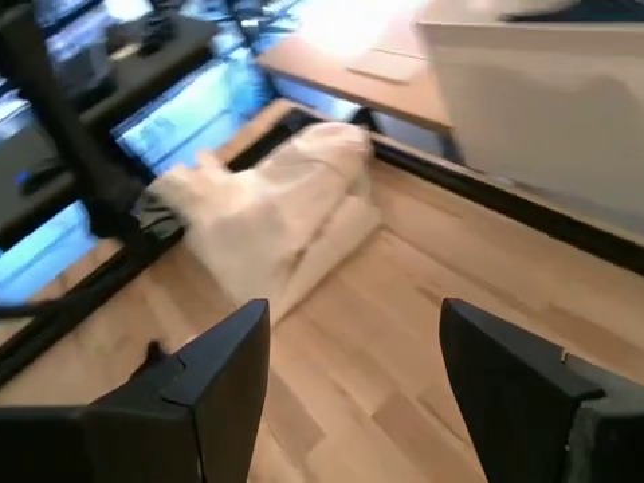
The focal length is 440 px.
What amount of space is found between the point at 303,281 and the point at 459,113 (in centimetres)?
27.8

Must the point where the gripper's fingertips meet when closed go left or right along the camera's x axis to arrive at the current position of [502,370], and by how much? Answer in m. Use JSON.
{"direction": "right", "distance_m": 0.022}

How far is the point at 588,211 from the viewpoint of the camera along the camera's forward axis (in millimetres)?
467

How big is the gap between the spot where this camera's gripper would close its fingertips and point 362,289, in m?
0.427

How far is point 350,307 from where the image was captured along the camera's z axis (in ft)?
1.710

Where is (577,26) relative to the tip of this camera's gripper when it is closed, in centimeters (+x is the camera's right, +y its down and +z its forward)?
(18.4, -18.2, 21.9)

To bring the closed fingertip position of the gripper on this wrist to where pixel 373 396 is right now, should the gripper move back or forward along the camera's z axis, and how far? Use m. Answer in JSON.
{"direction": "forward", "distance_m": 0.330}

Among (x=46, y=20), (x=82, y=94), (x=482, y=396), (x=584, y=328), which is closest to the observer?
(x=482, y=396)

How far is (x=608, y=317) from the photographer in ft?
1.313

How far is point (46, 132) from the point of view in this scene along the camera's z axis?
0.557 meters

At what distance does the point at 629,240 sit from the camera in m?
0.429

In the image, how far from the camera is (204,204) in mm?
672

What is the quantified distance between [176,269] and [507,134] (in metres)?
0.523

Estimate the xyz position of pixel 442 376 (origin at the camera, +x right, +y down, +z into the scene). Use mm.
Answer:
(118, 132, 425)

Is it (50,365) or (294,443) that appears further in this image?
(50,365)

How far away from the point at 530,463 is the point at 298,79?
1043mm

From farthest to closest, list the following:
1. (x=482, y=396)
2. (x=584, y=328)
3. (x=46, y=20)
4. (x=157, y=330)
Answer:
1. (x=157, y=330)
2. (x=46, y=20)
3. (x=584, y=328)
4. (x=482, y=396)

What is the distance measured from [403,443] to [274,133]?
621 mm

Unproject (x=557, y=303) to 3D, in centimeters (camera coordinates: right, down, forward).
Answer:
(23.2, 6.1, 42.7)

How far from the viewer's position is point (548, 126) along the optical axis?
0.425 m

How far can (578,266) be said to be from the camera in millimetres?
443

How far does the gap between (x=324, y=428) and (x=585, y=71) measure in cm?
39.8

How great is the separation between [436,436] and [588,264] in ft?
0.758

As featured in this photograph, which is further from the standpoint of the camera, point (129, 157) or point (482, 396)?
point (129, 157)

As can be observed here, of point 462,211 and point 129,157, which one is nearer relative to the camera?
point 462,211

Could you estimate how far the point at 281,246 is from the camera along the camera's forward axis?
55.6cm

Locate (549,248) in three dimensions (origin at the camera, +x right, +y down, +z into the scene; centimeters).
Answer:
(24.6, 0.8, 46.9)
